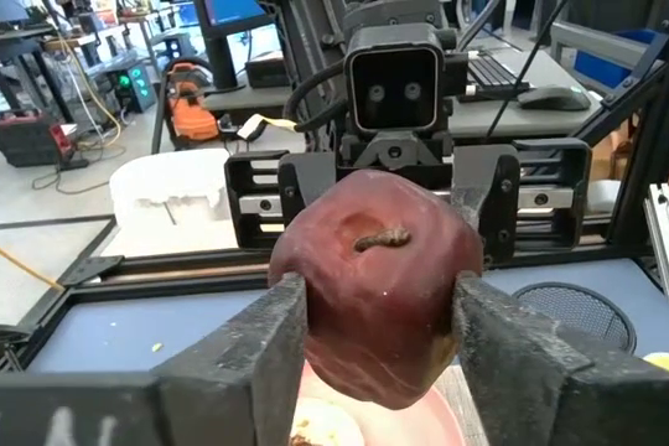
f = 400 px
[request] Looking at the gripper, is the plate @ (421, 425) off to its left or its right? Reply in plain English.
[reply] The lateral correction needed for the plate @ (421, 425) is to the right.
[request] Forward distance along the gripper's pointing direction, fingertips to the plate @ (421, 425)? Reply in plain English.
[reply] Counting only the direction the gripper points, the plate @ (421, 425) is ahead of the jaw tips by 16.5 cm.
